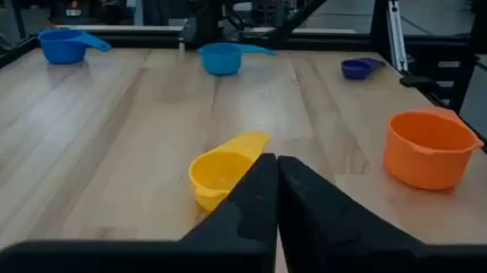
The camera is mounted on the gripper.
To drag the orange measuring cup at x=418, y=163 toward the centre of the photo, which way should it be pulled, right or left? left
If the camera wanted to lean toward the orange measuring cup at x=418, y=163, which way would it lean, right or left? right
